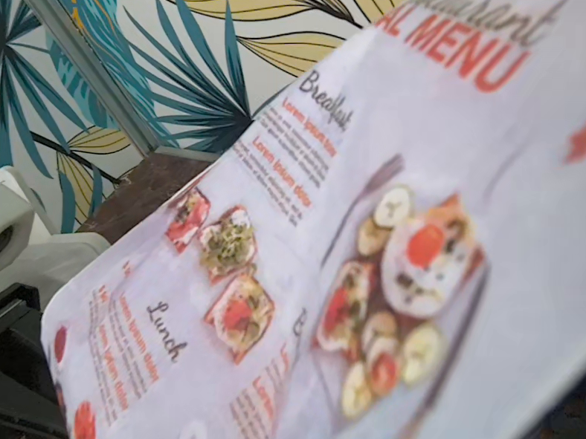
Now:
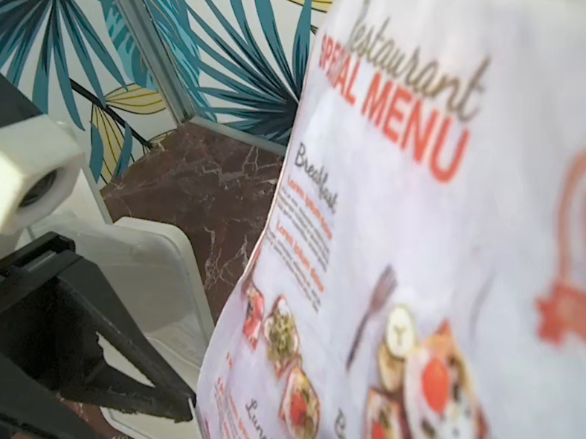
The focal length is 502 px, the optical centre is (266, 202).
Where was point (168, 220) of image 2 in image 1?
hidden
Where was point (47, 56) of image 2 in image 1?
[5, 113]
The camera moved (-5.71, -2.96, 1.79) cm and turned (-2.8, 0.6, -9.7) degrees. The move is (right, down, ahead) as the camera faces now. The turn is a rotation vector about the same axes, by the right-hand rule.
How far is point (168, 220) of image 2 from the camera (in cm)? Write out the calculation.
Same point in image 1: hidden, so can't triangulate
Depth by eye ≈ 68.1 cm
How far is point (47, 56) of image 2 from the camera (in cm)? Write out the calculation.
Same point in image 1: (5, 113)
Lens distortion: small, but non-square pixels can throw off triangulation
Depth by eye ≈ 75.0 cm
